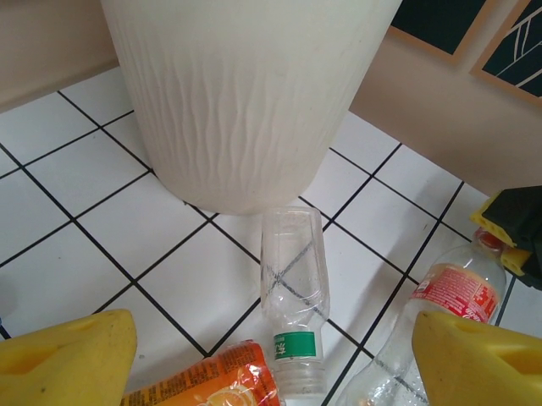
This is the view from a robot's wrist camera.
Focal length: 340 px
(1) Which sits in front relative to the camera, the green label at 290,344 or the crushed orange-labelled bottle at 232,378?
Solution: the crushed orange-labelled bottle
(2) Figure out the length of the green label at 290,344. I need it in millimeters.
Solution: about 33 mm
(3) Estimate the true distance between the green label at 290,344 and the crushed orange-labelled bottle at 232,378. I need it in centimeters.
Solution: about 5.7 cm
